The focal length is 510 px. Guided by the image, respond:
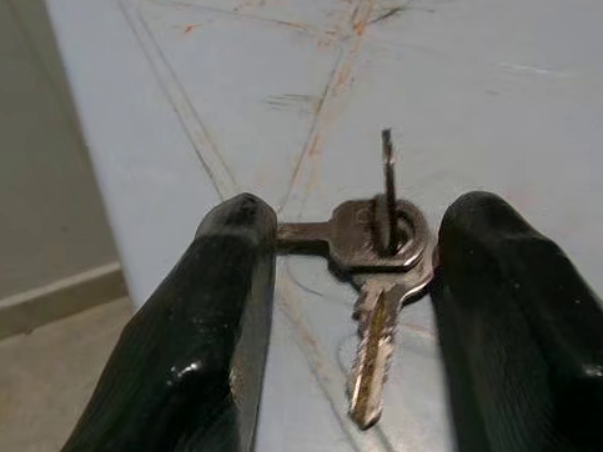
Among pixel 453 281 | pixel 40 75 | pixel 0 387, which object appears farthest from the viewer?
pixel 0 387

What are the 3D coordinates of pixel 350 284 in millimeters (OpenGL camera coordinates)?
(11, -12, -107)

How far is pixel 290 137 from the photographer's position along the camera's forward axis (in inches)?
5.58

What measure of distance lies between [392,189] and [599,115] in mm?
77

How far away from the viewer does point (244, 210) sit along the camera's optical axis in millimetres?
107

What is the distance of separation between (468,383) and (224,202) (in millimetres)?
63

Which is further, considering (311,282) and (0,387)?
(0,387)

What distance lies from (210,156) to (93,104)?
0.05 meters

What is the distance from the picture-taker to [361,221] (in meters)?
0.11

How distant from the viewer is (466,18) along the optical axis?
7.37 inches

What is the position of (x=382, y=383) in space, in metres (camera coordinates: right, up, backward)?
(0.015, -0.029, -0.092)

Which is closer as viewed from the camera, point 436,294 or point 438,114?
point 436,294

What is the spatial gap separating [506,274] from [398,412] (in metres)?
0.03

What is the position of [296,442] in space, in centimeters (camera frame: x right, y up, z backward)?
(-0.1, -3.6, -8.6)

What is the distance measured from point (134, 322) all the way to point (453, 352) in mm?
58

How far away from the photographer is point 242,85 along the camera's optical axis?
0.16 meters

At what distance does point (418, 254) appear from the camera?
0.347 ft

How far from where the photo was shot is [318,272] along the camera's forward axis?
109 mm

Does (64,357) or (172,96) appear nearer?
(172,96)

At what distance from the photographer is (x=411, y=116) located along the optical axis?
146 millimetres

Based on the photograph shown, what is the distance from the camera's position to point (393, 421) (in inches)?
3.44

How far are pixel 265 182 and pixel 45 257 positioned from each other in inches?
33.49

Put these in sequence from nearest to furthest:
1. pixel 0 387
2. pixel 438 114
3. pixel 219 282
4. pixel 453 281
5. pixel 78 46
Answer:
1. pixel 219 282
2. pixel 453 281
3. pixel 438 114
4. pixel 78 46
5. pixel 0 387
